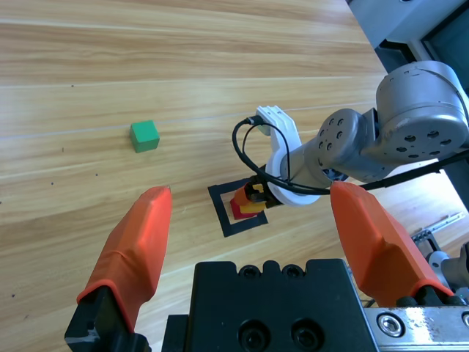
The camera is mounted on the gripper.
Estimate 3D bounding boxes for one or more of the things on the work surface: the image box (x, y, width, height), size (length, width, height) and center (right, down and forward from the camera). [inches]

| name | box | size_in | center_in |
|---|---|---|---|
| green cube | [130, 120, 30, 33] | [1.7, 1.7, 1.6] | [-6.6, -2.7, 20.8] |

